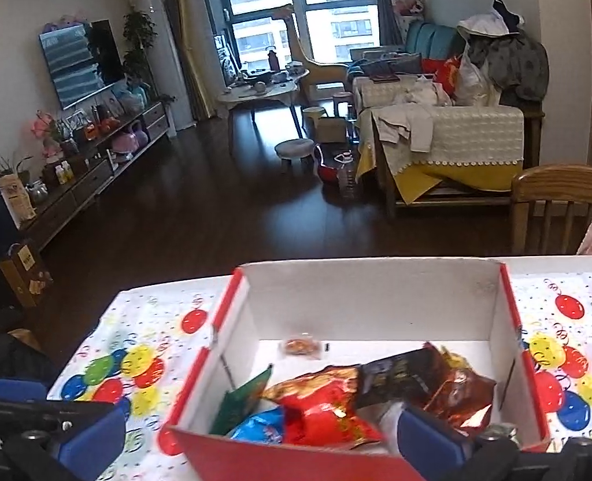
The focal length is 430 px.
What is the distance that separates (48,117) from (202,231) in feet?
5.403

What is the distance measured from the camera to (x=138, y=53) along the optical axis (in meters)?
3.960

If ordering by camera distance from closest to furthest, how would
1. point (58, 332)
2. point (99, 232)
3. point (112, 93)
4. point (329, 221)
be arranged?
1. point (58, 332)
2. point (329, 221)
3. point (99, 232)
4. point (112, 93)

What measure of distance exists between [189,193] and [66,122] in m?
1.237

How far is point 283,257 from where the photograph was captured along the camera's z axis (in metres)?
2.055

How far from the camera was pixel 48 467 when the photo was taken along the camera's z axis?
0.203 feet

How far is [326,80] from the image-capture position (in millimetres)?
4356

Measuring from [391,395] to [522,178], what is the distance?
0.628m

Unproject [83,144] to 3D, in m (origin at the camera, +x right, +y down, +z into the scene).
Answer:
(-1.626, -0.805, 3.028)

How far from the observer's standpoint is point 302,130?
3.607m

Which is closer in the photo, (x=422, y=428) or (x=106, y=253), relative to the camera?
(x=422, y=428)

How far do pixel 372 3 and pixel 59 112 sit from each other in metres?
3.382

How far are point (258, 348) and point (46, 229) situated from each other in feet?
7.786

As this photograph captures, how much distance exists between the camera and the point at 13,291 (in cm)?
197.5

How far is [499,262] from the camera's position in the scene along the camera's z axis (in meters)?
0.394

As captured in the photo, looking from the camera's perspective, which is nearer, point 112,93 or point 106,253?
point 106,253

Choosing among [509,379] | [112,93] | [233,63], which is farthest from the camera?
[233,63]

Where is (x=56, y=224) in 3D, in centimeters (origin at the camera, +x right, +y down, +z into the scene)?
(-150.4, -14.7, 243.6)

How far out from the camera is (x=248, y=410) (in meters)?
0.360

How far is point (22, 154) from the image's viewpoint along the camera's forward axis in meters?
2.557

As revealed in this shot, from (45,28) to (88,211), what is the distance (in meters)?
1.619

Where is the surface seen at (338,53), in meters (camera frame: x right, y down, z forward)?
(0.505, -2.149, 4.590)

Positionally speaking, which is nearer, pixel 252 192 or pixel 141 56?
pixel 252 192
